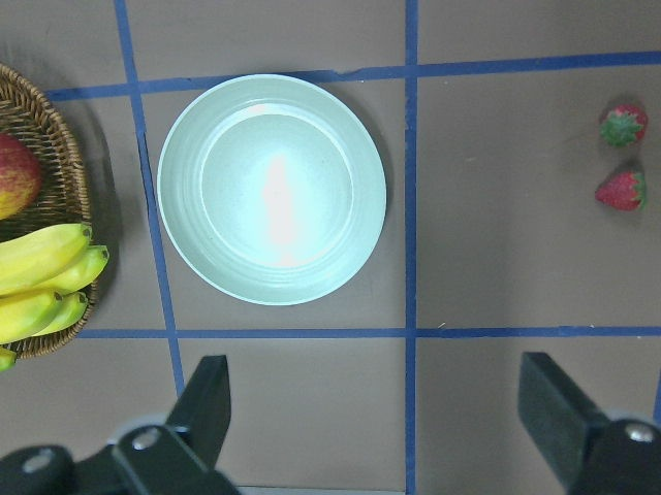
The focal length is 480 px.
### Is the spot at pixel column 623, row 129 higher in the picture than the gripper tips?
Yes.

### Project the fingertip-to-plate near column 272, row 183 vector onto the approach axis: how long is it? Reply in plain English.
Ignoring sideways offset, the plate is ahead of the fingertips along the gripper's pointing direction by 278 mm.

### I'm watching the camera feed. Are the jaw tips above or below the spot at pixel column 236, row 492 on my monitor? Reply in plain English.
The jaw tips appear above the spot at pixel column 236, row 492 in the picture.

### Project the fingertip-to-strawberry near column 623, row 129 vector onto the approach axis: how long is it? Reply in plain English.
Ignoring sideways offset, the strawberry near column 623, row 129 is ahead of the fingertips along the gripper's pointing direction by 237 mm.

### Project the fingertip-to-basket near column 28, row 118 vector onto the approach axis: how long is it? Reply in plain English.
Ignoring sideways offset, the basket is ahead of the fingertips along the gripper's pointing direction by 286 mm.

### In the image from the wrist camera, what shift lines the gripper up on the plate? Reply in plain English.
To face the plate head-on, the hand should translate 77 mm to the left and 38 mm up.

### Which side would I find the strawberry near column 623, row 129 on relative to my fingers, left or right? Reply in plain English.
Horizontally, the strawberry near column 623, row 129 is offset from the gripper to the right.

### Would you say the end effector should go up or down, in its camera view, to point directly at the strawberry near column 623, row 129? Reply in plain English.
From the wrist cam's viewpoint, getting the tool on the strawberry near column 623, row 129 means going up.

